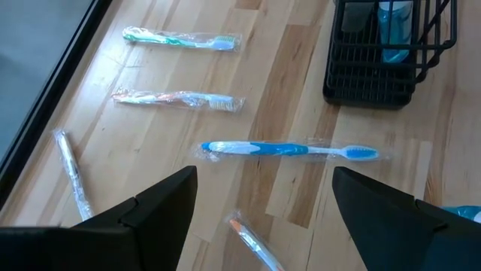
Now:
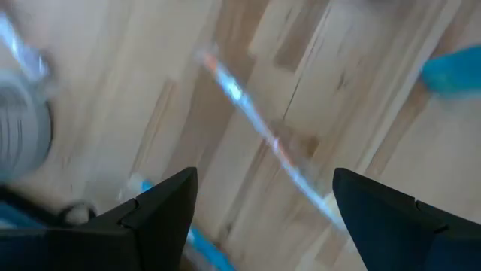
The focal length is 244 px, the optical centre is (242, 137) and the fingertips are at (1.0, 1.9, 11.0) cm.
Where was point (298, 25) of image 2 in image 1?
[303, 189]
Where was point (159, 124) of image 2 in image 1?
out of view
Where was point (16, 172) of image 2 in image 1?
out of view
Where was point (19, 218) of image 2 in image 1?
out of view
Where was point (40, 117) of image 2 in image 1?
out of view
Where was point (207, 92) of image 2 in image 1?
[237, 252]
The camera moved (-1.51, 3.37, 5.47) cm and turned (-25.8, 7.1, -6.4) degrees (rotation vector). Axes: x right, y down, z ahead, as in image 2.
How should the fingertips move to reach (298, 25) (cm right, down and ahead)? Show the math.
In image 1: (303, 189)
Lens distortion: small
Corrected for the turn = (303, 189) rotated by (25.8, -7.1, 6.4) degrees = (272, 82)
Disparity in y = 82 − 25 = 57 px
Pixels from centre = 82 − 137 = -55 px
Depth = (focal length × move down − pixels from centre × move ahead) ÷ disparity = (244 × 3.37 − (-55) × 5.47) ÷ 57 = (822.28 − (-300.85)) ÷ 57 = 1123.13 ÷ 57 = 19.7 cm
Right of the camera = (x − centre x) × depth ÷ focal length = (298 − 242) × 19.7 ÷ 244 = 4.5 cm
Down from the camera = (y − centre y) × depth ÷ focal length = (25 − 137) × 19.7 ÷ 244 = -9.0 cm
Offset = (right, down, depth) − fingertips = (4.5, -9.0, 19.7) − (1.0, 1.9, 11.0) = (3.5, -10.9, 8.7) cm
Would the fingertips close on that exact spot? no
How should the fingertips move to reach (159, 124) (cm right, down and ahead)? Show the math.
In image 1: out of view, so can't triangulate
Depth ≈ 21.6 cm
Right of the camera = (x − centre x) × depth ÷ focal length = (159 − 242) × 21.6 ÷ 244 = -7.3 cm
Down from the camera = (y − centre y) × depth ÷ focal length = (124 − 137) × 21.6 ÷ 244 = -1.2 cm
Offset = (right, down, depth) − fingertips = (-7.3, -1.2, 21.6) − (1.0, 1.9, 11.0) = (-8.3, -3.1, 10.6) cm
Would the fingertips close on that exact spot? no
